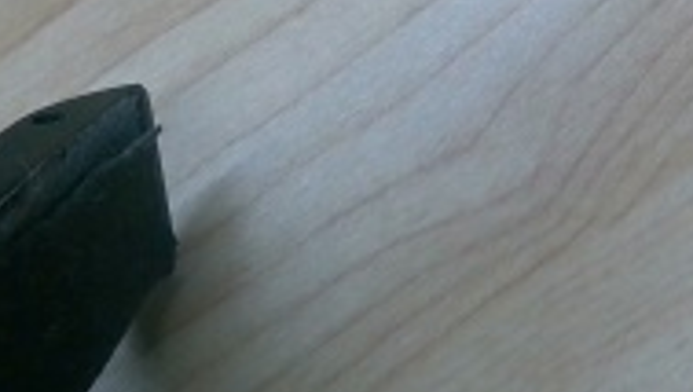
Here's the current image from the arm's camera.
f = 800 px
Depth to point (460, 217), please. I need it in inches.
The depth is 3.8in.
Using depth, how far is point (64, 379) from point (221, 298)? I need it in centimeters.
Roughly 2.7cm in a straight line.
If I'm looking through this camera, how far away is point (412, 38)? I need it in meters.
Approximately 0.106m.
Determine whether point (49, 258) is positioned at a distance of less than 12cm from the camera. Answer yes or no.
Yes
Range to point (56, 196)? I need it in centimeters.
Somewhere near 7.1cm.
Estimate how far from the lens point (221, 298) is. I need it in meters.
Maybe 0.099m.
